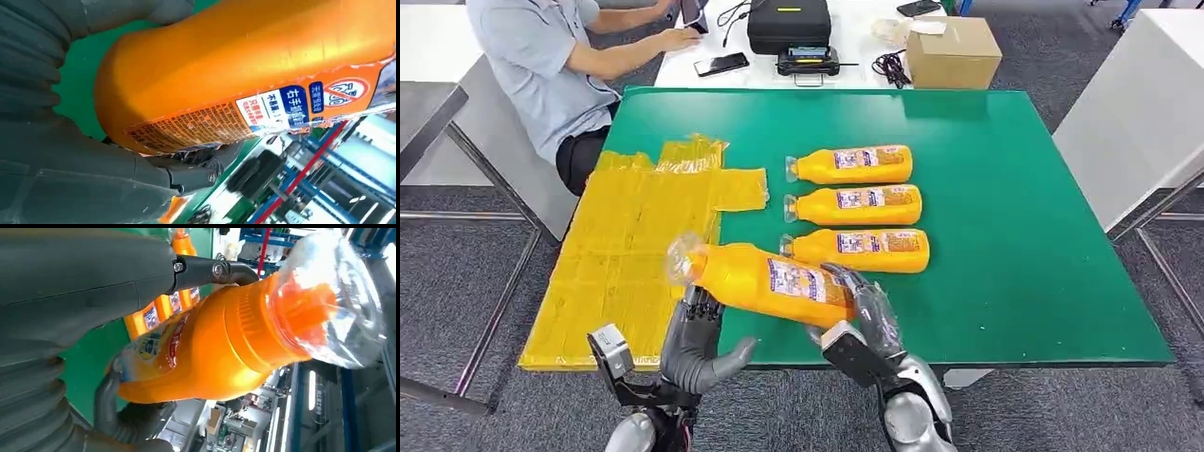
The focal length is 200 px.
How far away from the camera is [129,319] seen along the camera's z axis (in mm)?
382
